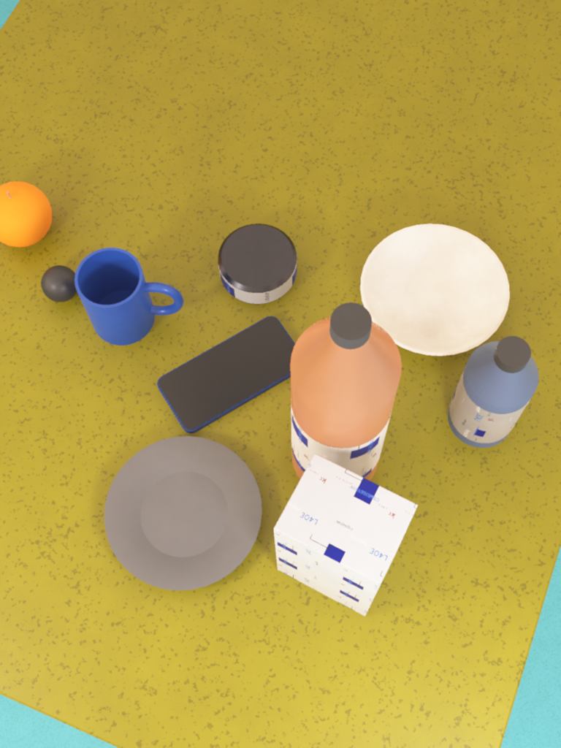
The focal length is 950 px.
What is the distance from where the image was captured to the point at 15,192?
1019 millimetres

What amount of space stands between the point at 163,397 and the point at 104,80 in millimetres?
427

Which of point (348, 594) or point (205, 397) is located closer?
point (348, 594)

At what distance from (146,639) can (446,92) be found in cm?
71.6

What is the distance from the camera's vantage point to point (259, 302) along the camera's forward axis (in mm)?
1026

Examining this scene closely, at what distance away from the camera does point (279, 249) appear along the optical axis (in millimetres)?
1021

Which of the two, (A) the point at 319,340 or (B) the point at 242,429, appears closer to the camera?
(A) the point at 319,340

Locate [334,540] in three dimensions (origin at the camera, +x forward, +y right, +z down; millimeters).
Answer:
(763, 44, 133)

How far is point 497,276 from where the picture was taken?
1009 mm

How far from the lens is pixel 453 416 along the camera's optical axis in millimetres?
950

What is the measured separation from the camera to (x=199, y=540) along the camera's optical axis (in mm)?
931

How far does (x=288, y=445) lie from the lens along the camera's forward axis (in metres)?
0.972

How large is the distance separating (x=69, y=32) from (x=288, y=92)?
0.950ft

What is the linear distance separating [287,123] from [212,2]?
0.689ft

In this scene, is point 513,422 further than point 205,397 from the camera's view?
No

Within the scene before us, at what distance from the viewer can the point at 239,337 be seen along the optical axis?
1.011 meters

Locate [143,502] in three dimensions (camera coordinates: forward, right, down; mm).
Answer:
(947, -136, 128)

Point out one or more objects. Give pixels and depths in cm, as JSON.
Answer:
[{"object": "bottle", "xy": [342, 391], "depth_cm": 72.0}, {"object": "ball", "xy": [58, 283], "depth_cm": 100.6}]
